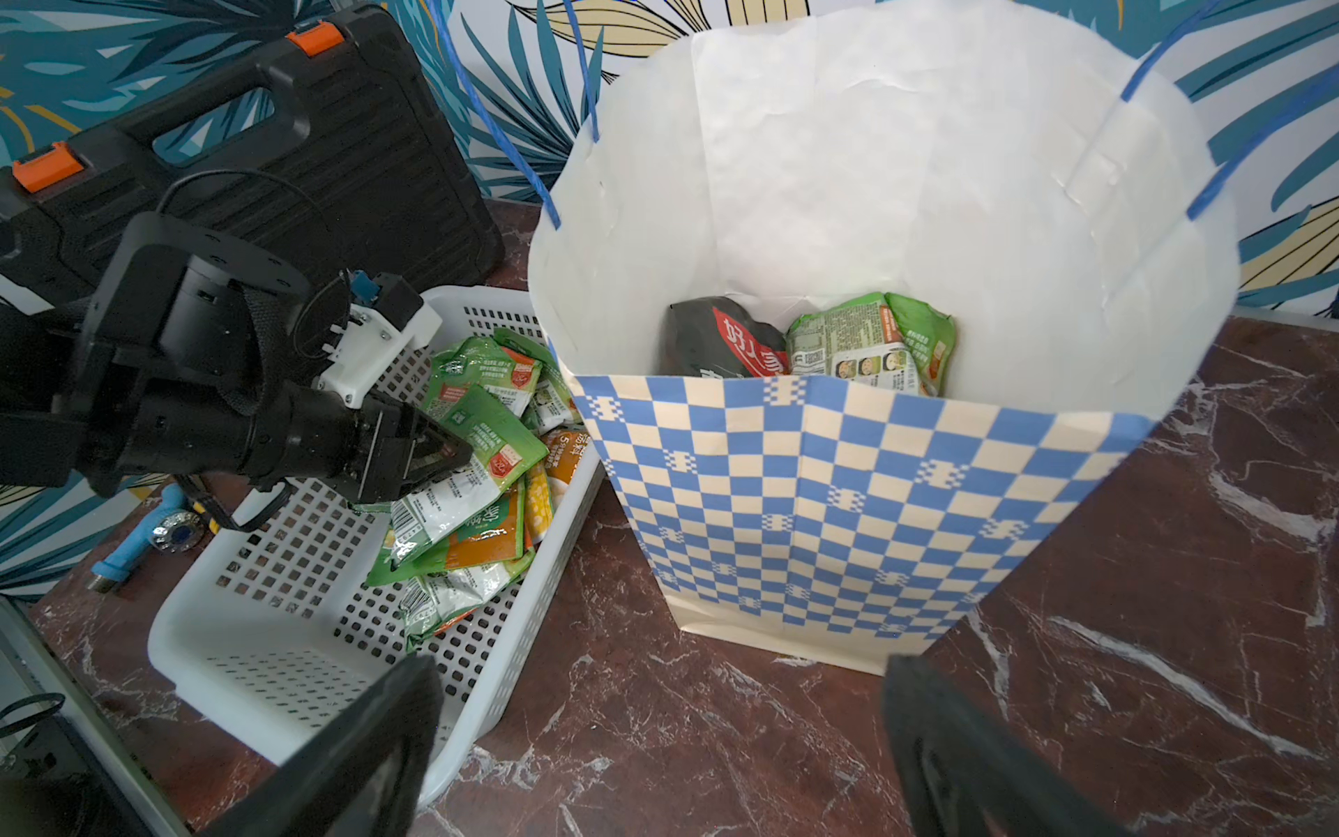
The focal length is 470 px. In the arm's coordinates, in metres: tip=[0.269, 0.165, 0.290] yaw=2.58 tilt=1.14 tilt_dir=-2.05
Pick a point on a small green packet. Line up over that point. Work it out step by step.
Small green packet: at (476, 361)
Where the gripper would land: (728, 774)
Error right in the image ≈ -0.223 m
Error up in the image ≈ 0.311 m
Image right, in the arm's axes = (cos(yaw), sin(yaw)) = (cos(2.58), sin(2.58)) = (-0.846, 0.533)
Image up, in the arm's axes = (-sin(yaw), cos(yaw)) = (-0.533, -0.846)
Move = error right × image right + error up × image up = -0.223 × (-0.846, 0.533) + 0.311 × (-0.533, -0.846) = (0.023, -0.382) m
Goal = tip + move = (0.269, 0.165) + (0.023, -0.382) = (0.292, -0.217) m
Length of the move = √(0.023² + (-0.382)²) = 0.383 m
Lined up to begin with (within 0.02 m)? 0.383 ≥ 0.02, so no
